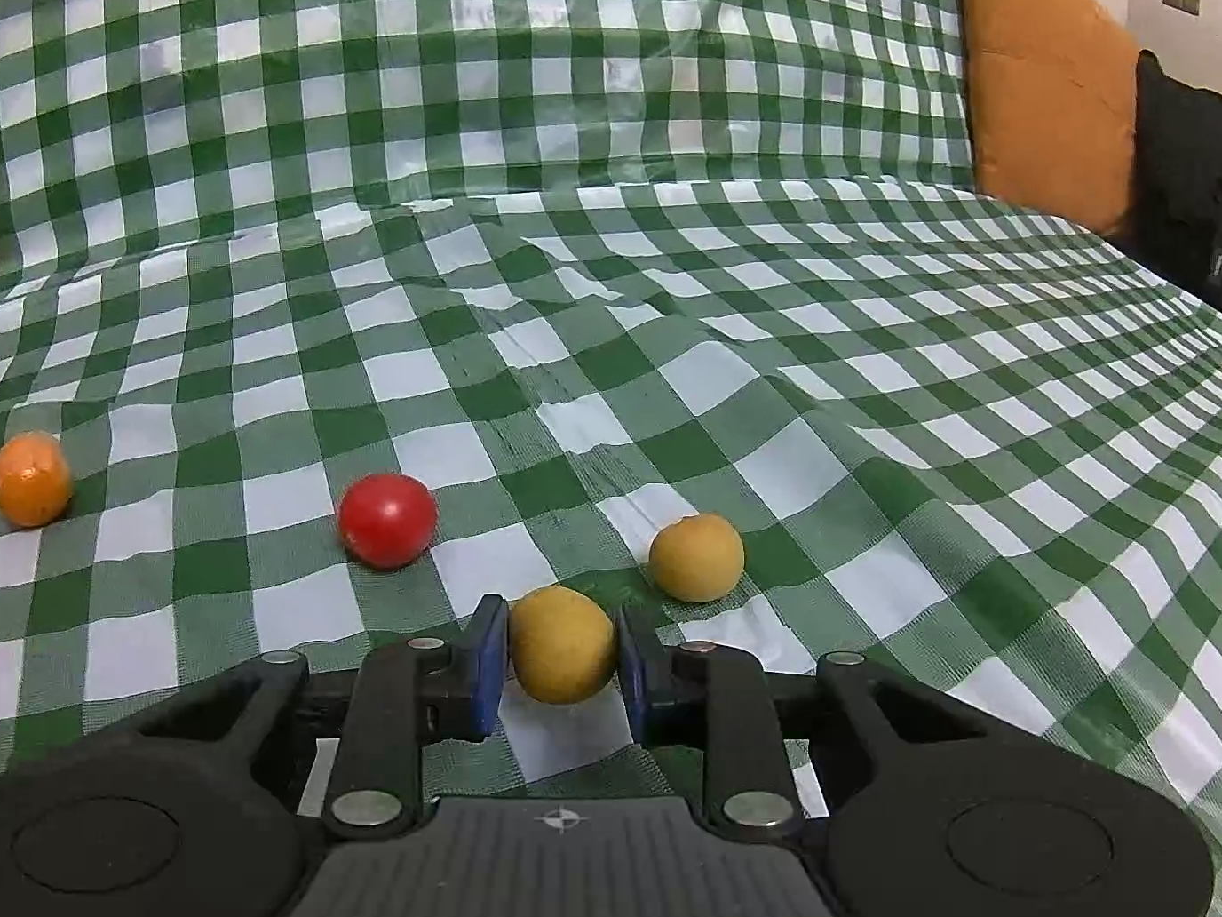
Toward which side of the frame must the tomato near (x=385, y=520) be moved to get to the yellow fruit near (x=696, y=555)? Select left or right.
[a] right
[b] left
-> [a] right
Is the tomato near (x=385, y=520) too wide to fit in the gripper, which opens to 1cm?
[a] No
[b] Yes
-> [b] Yes
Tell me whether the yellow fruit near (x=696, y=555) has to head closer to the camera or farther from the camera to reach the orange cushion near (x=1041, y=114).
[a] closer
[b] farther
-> [b] farther
